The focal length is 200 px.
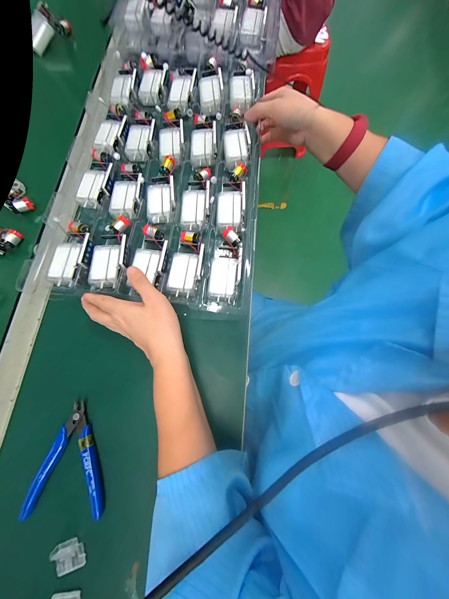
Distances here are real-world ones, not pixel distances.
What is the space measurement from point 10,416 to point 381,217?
1.860ft

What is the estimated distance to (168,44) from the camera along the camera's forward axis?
381mm

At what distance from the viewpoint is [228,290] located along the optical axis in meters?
0.27

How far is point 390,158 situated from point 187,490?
454 mm

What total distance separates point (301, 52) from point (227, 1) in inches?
29.29

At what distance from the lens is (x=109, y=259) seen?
275mm

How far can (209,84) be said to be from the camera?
347 millimetres

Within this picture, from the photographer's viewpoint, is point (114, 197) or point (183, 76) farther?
point (183, 76)

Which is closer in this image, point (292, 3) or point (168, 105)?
point (168, 105)

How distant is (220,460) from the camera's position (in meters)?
0.20

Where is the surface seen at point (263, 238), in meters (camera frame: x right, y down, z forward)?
(0.265, -0.411, 1.335)

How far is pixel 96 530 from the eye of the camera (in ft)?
0.74

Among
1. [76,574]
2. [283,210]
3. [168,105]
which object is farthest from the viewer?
[283,210]

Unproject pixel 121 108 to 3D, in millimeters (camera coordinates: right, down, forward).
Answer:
(-179, -332, 343)

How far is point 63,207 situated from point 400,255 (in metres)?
0.47

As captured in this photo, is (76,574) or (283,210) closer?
(76,574)

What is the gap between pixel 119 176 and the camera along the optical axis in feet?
1.06

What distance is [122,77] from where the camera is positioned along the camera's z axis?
0.36m

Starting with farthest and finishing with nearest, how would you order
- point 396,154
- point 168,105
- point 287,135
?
point 168,105, point 287,135, point 396,154

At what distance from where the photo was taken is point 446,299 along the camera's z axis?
0.15m

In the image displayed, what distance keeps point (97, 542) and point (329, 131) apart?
1.984ft

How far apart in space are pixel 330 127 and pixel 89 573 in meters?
0.63

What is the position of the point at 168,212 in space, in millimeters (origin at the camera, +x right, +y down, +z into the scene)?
(-85, -132, 299)
